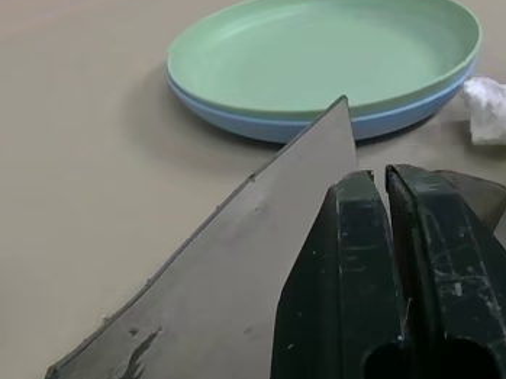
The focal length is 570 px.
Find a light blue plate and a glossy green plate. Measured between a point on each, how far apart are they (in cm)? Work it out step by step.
Light blue plate: at (384, 122), depth ≈ 28.0 cm
Glossy green plate: at (277, 55), depth ≈ 37.8 cm
Difference in the image plane ≈ 7.5 cm
Depth difference = 37.8 - 28.0 = 9.8 cm
Distance = √(difference in the image plane² + depth difference²) = √(7.5² + 9.8²) = 12.3 cm
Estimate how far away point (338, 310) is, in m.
0.06
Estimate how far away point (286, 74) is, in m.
0.36
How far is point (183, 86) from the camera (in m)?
0.30
